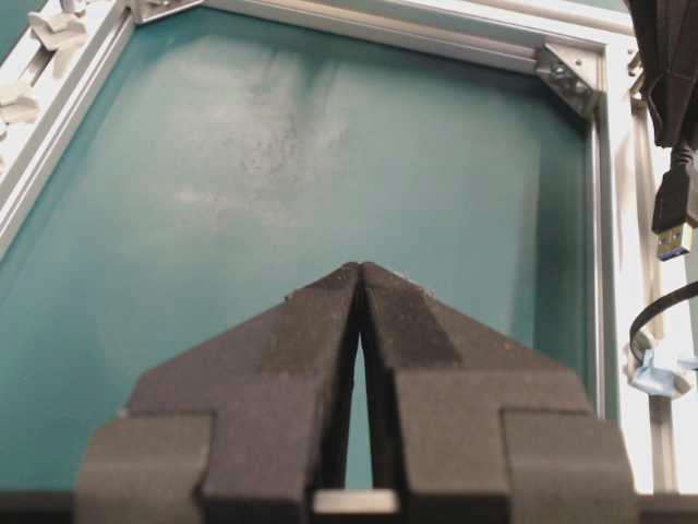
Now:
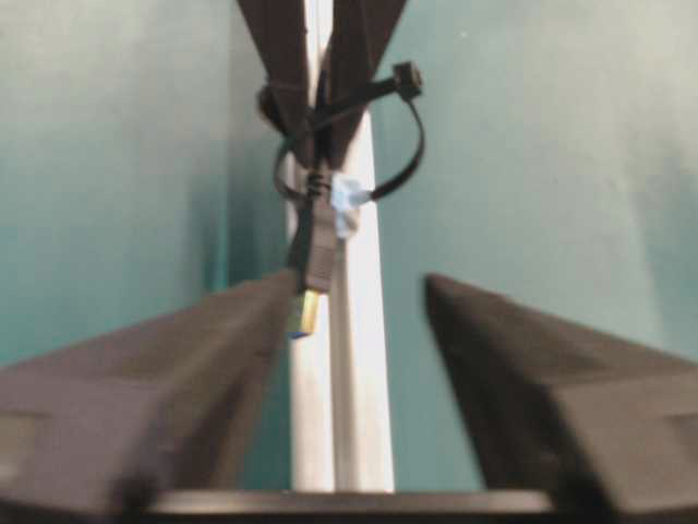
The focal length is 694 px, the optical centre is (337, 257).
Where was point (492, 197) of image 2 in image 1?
out of view
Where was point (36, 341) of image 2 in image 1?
[355, 431]
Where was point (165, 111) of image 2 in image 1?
[478, 251]
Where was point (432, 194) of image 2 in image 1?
out of view
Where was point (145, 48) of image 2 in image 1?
[463, 195]
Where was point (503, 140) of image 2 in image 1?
out of view
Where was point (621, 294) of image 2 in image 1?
out of view
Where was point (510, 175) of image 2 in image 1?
out of view
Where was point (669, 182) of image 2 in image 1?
out of view
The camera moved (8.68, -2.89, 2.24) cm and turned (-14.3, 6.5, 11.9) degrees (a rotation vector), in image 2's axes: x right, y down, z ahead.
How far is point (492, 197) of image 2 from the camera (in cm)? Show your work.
In image 1: out of view, so can't triangulate
Depth by eye ~ 27.8 cm
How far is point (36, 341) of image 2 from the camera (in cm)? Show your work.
In image 1: (355, 431)
Lens distortion: small
Without the rotation = (355, 431) rotated by (14.3, -6.5, -11.9) degrees = (294, 256)
Shift in x = 294 - 36 = 258 px
Pixels from centre = 294 - 337 = -43 px
Depth = (focal length * move right - pixels from centre * move ahead) / shift = (694 * 8.68 - (-43) * 2.24) / 258 = (6023.92 - (-96.32)) / 258 = 6120.24 / 258 = 23.7 cm
